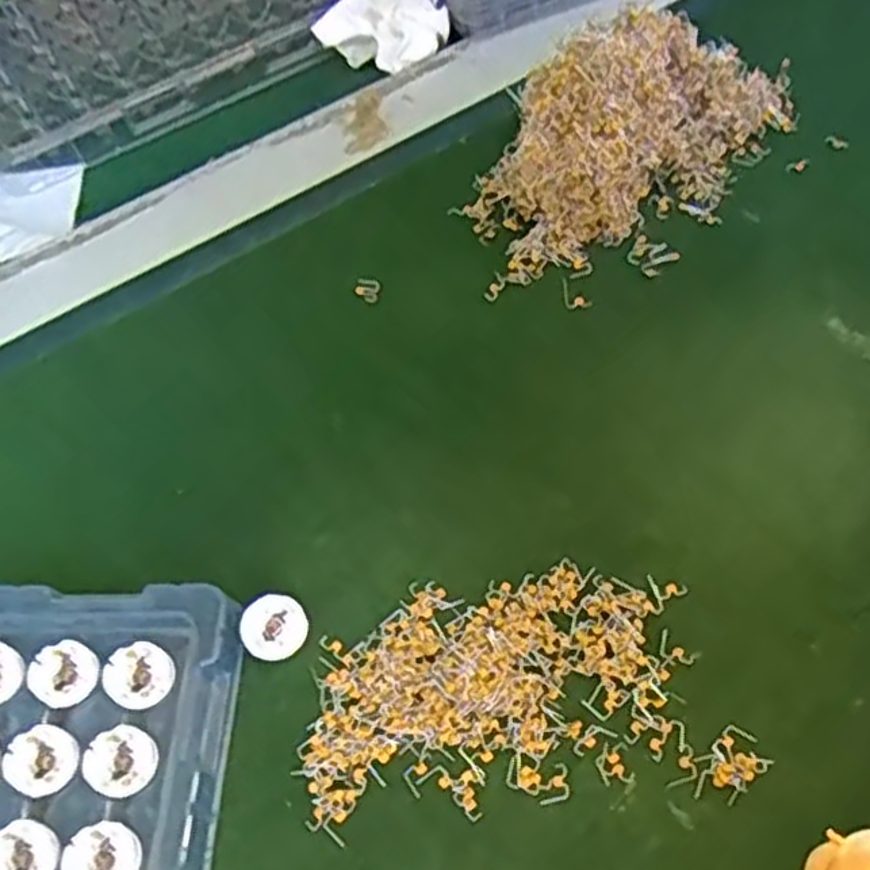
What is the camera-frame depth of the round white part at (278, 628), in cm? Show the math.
Edge pixels: (238, 628), (309, 628)
Physical size across the view: about 2.6 cm
Size in the image = 309 - 238 = 71 px
Focal length: about 880 px
Depth = focal length * physical size / size in the image = 880 * 2.6 / 71 = 32.2 cm
